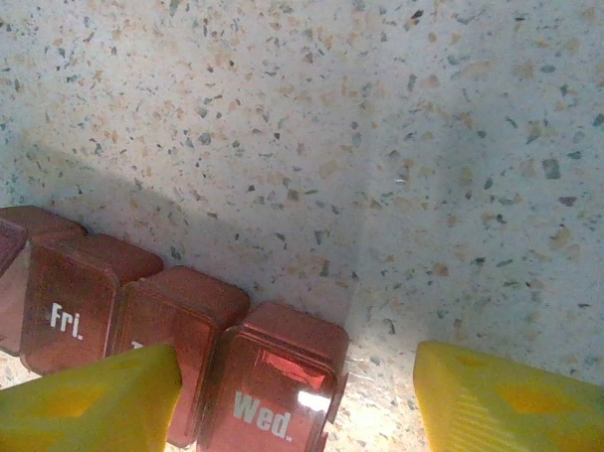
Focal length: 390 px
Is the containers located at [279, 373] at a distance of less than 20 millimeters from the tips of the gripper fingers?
yes
